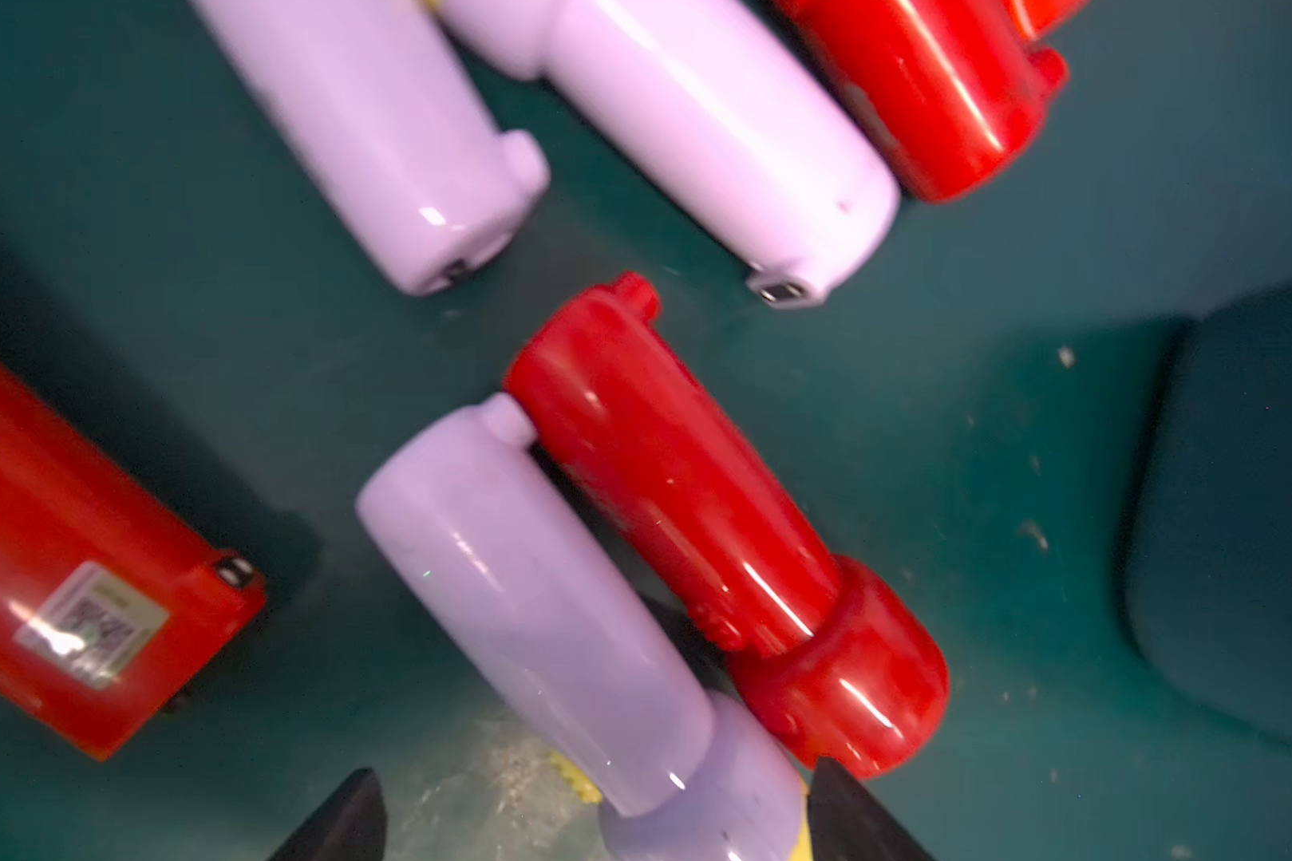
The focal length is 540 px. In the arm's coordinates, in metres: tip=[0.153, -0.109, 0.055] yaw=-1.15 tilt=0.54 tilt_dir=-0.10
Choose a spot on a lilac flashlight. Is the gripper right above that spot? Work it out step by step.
Lilac flashlight: at (539, 615)
Where the gripper would land: (576, 730)
Error right in the picture: about -0.007 m
Error up in the picture: about 0.022 m
Picture right, in the arm's axes = (cos(yaw), sin(yaw)) = (cos(-1.15), sin(-1.15)) = (0.408, -0.913)
Picture up, in the arm's axes = (-sin(yaw), cos(yaw)) = (0.913, 0.408)
Move = error right * picture right + error up * picture up = -0.007 * (0.408, -0.913) + 0.022 * (0.913, 0.408) = (0.017, 0.015) m
Target = tip + move = (0.153, -0.109) + (0.017, 0.015) = (0.170, -0.094) m
Length of the move = sqrt(0.017^2 + 0.015^2) = 0.023 m
Lined up (within 0.02 m)? 0.023 >= 0.02, so no
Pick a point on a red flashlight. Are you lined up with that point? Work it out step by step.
Red flashlight: at (699, 483)
Where the gripper would land: (576, 730)
Error right in the picture: about 0.027 m
Error up in the picture: about 0.045 m
Picture right, in the arm's axes = (cos(yaw), sin(yaw)) = (cos(-1.15), sin(-1.15)) = (0.408, -0.913)
Picture up, in the arm's axes = (-sin(yaw), cos(yaw)) = (0.913, 0.408)
Move = error right * picture right + error up * picture up = 0.027 * (0.408, -0.913) + 0.045 * (0.913, 0.408) = (0.052, -0.006) m
Target = tip + move = (0.153, -0.109) + (0.052, -0.006) = (0.205, -0.115) m
Length of the move = sqrt(0.052^2 + (-0.006)^2) = 0.052 m
Lined up (within 0.02 m)? 0.052 >= 0.02, so no
